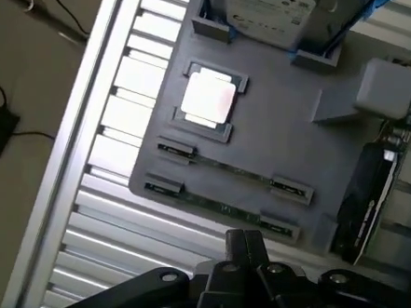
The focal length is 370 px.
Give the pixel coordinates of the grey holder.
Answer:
(291, 142)

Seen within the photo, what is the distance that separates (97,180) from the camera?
14.12 inches

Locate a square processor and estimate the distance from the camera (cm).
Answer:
[207, 96], 32.6 cm

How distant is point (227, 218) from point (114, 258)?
0.386 ft

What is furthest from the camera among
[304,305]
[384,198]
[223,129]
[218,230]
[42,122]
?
[42,122]

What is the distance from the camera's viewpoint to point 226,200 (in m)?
0.343

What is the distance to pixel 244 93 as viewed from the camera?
337 mm

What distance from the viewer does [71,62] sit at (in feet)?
3.989

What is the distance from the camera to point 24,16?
122.6 cm

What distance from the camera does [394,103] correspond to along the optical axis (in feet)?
0.642

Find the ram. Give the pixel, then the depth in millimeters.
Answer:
[233, 169], 339 millimeters

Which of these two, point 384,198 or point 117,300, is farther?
point 384,198

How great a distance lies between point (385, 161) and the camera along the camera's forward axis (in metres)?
0.261

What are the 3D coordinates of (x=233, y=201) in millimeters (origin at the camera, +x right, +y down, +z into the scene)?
(26, 44, 342)

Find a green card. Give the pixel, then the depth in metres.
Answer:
[374,190], 0.262 metres

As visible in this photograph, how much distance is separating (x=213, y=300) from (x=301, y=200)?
0.241 m

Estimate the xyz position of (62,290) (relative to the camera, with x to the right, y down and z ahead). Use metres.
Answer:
(-0.141, 0.134, 0.369)

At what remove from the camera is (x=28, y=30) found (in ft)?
4.022

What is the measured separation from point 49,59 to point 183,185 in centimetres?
106.8

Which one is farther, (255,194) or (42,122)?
(42,122)

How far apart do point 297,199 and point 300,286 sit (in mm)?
224
